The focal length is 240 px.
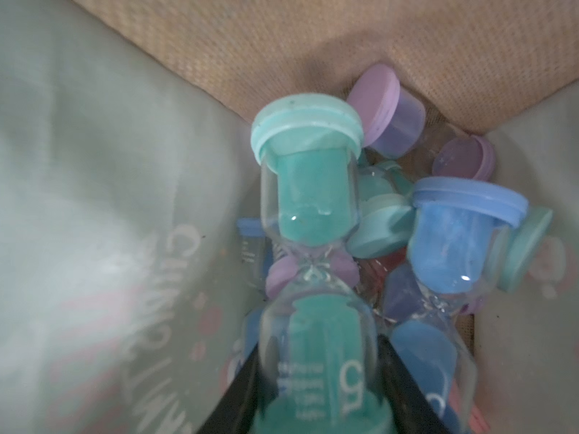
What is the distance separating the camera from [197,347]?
0.13m

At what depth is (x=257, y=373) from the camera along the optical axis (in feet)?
0.25

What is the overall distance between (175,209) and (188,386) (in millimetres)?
84

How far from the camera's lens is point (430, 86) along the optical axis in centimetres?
12.0

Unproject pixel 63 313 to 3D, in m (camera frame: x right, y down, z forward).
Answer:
(-0.065, 0.026, 0.078)

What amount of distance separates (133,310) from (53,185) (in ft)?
0.17

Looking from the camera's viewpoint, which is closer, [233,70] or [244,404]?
[244,404]

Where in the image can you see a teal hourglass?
(307, 210)

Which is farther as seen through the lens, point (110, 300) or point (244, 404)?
point (110, 300)

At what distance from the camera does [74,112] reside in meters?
0.07

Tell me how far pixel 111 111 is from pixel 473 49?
0.428ft

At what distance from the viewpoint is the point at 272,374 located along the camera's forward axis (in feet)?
0.22

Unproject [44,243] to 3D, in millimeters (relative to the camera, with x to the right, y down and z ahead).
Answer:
(-61, 6, 68)

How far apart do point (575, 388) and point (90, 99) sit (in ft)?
0.70

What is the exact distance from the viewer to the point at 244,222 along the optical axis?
0.14 m

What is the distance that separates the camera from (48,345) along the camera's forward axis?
7.7 cm

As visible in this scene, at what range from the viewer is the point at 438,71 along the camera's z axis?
108 millimetres

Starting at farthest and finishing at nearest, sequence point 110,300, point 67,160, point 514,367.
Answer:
point 514,367, point 110,300, point 67,160
